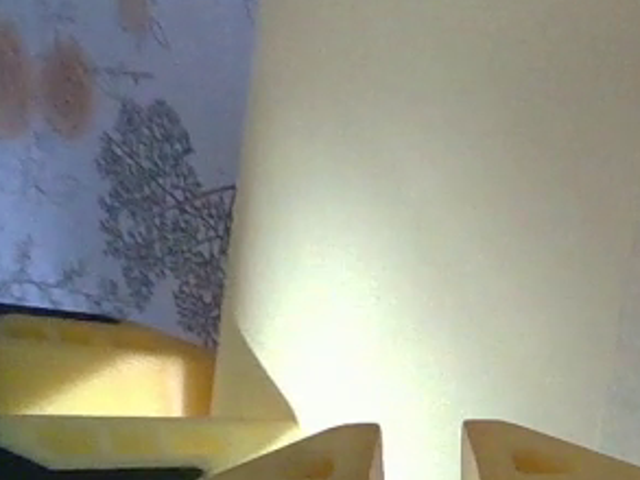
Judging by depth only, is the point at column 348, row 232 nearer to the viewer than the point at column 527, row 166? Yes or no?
no

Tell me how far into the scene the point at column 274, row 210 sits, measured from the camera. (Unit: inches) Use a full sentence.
Looking through the camera, the point at column 274, row 210 is about 7.9 inches away.

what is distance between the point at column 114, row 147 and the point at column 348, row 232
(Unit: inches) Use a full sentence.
The direct distance between the point at column 114, row 147 and the point at column 348, row 232 works out to 3.5 inches.

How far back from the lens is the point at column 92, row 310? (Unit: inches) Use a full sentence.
From the lens, the point at column 92, row 310 is about 10.5 inches away.

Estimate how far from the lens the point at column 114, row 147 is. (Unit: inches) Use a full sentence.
The point at column 114, row 147 has a depth from the camera of 9.6 inches.

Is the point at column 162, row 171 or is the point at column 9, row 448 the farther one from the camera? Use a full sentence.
Of the point at column 162, row 171 and the point at column 9, row 448, the camera is farther from the point at column 162, row 171.

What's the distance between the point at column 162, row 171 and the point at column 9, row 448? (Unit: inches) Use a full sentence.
As the crow flies, the point at column 162, row 171 to the point at column 9, row 448 is 3.9 inches.

